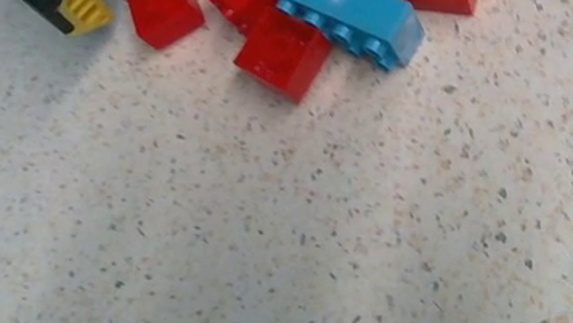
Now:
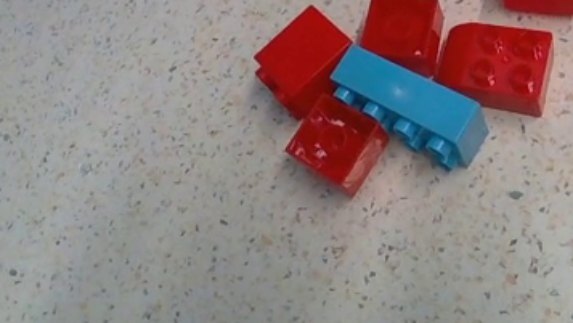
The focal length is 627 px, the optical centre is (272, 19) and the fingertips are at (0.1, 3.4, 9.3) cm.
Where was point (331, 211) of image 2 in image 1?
[280, 118]
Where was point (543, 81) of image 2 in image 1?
out of view
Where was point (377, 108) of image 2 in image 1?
[317, 16]
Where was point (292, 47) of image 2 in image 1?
out of view
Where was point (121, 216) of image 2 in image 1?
[84, 139]
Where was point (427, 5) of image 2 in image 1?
out of view
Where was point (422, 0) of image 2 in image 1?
out of view
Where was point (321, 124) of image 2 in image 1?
[267, 36]
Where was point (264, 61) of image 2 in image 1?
out of view
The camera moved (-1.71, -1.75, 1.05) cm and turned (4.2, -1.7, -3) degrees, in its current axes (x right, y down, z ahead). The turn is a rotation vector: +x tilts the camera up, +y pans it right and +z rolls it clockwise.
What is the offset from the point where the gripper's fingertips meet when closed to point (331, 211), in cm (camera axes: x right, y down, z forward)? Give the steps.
In image 1: (280, 118)
Lens distortion: small
Corrected for the turn = (280, 118) rotated by (-4.2, 1.7, 3) degrees = (292, 167)
Parallax in y = 167 − 211 = -44 px
Pixels from centre = 167 − 19 = 148 px
Depth = (focal length × move down − pixels from centre × move ahead) / parallax = (627 × (-1.75) − 148 × 1.05) / (-44) = (-1097.25 − 155.4) / (-44) = -1252.65 / (-44) = 28.5 cm
Right of the camera = (x − centre x) × depth / focal length = (331 − 272) × 28.5 / 627 = 2.7 cm
Down from the camera = (y − centre y) × depth / focal length = (211 − 19) × 28.5 / 627 = 8.7 cm
Offset = (right, down, depth) − fingertips = (2.7, 8.7, 28.5) − (0.1, 3.4, 9.3) = (2.6, 5.3, 19.2) cm
Between the fingers? no
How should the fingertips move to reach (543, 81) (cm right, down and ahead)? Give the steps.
In image 1: out of view, so can't triangulate
Estimated depth ≈ 25.2 cm
Right of the camera = (x − centre x) × depth / focal length = (543 − 272) × 25.2 / 627 = 10.9 cm
Down from the camera = (y − centre y) × depth / focal length = (81 − 19) × 25.2 / 627 = 2.5 cm
Offset = (right, down, depth) − fingertips = (10.9, 2.5, 25.2) − (0.1, 3.4, 9.3) = (10.8, -0.9, 15.9) cm
Between the fingers? no
